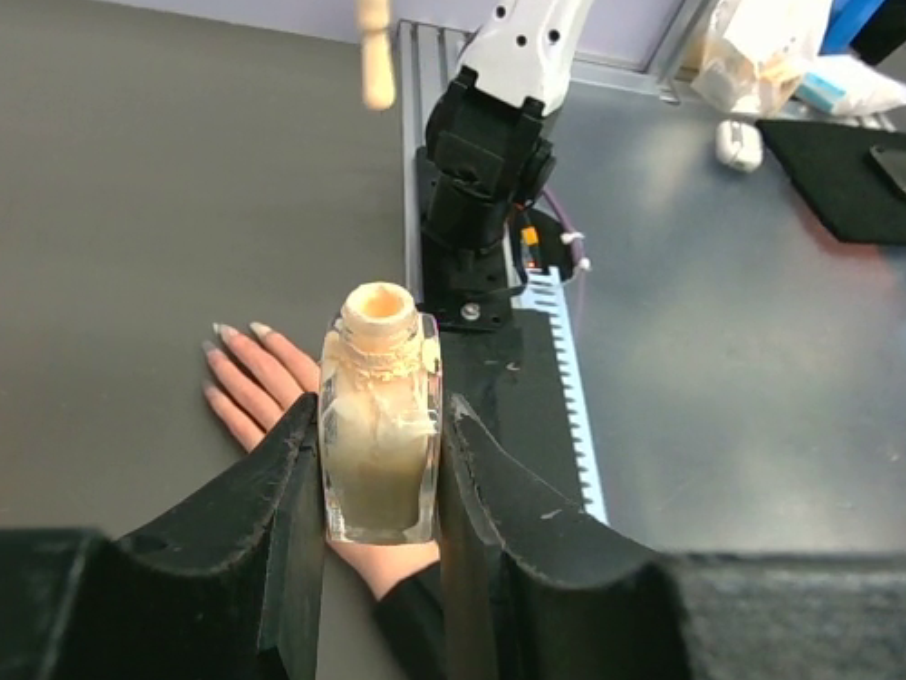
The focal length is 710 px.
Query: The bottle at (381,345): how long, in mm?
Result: 47
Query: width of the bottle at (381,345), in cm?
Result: 2.0
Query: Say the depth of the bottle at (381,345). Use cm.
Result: 11.4
